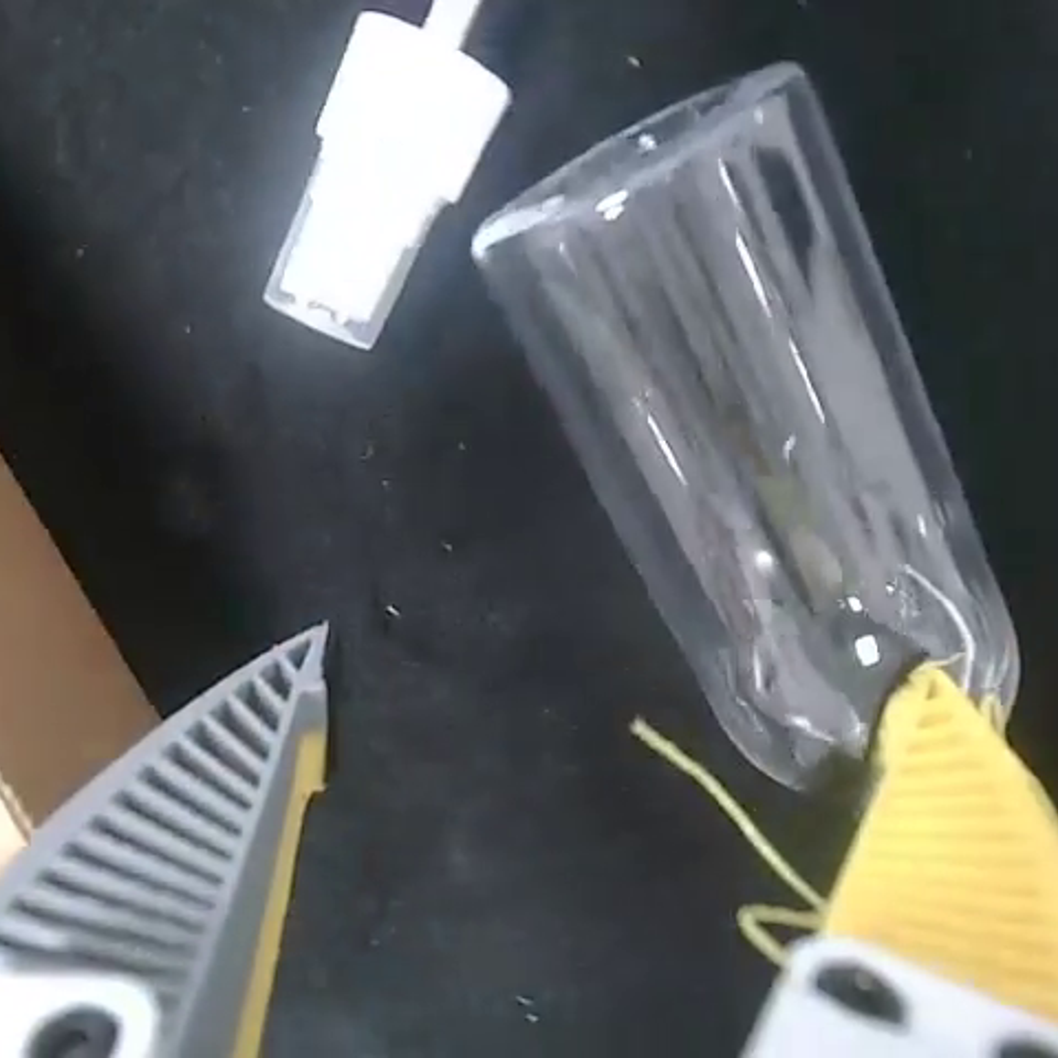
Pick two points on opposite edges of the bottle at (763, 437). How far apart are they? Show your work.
Physical size ≈ 5.3 cm
Endpoints: (600, 502), (918, 377)
Size in pixels = √((918 − 600)² + (502 − 377)²) = 342 px
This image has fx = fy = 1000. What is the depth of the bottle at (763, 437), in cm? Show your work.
Depth = focal length × physical size / size in pixels = 1000 × 5.3 / 342 = 15.5 cm
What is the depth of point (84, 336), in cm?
16.9
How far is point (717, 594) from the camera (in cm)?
16.3
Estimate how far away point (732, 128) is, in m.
0.152
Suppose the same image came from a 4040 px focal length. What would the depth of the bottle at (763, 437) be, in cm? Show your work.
Depth = focal length × physical size / size in pixels = 4040 × 5.3 / 342 = 62.6 cm
